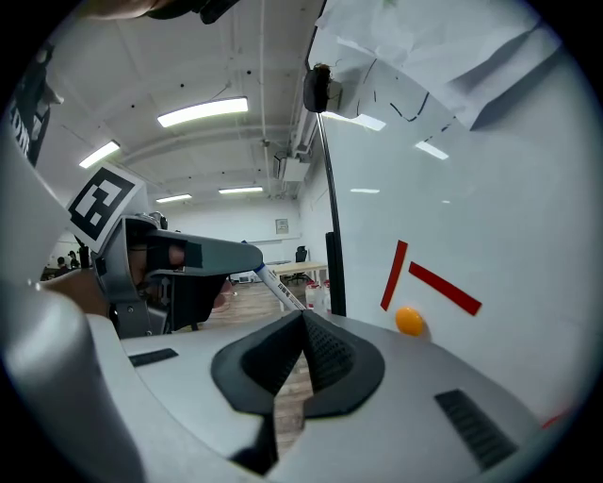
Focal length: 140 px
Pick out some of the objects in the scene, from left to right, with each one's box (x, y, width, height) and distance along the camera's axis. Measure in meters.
framed picture: [275, 219, 13, 15]; 4.398 m
black office chair: [287, 245, 22, 37]; 4.081 m
plastic bottle: [305, 280, 13, 30]; 2.210 m
ceiling light: [321, 111, 65, 20]; 0.133 m
red tape strip: [381, 241, 27, 69]; 0.114 m
orange round magnet: [396, 307, 29, 30]; 0.096 m

